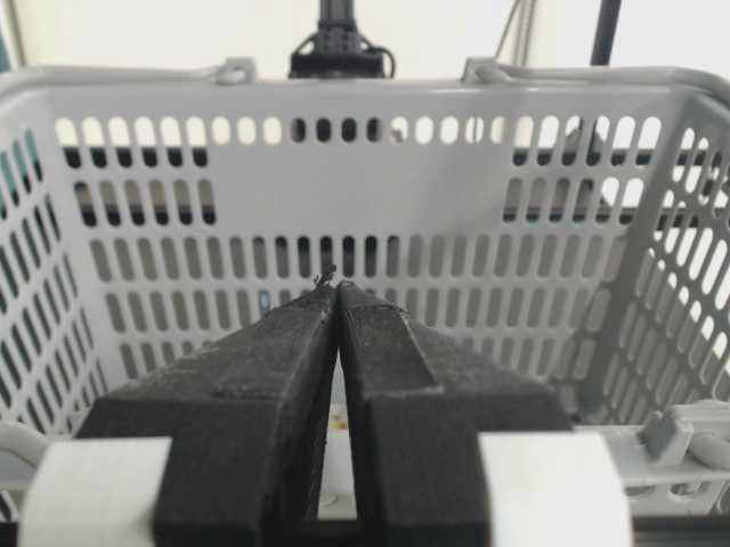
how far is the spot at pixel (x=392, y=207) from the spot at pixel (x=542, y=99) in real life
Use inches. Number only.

4.5

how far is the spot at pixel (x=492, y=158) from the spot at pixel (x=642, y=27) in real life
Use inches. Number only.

39.9

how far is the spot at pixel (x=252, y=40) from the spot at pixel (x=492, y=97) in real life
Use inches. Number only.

34.4

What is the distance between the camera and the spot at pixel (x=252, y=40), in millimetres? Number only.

1211

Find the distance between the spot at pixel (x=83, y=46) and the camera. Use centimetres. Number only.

122.3

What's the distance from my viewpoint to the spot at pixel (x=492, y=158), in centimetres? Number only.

45.7

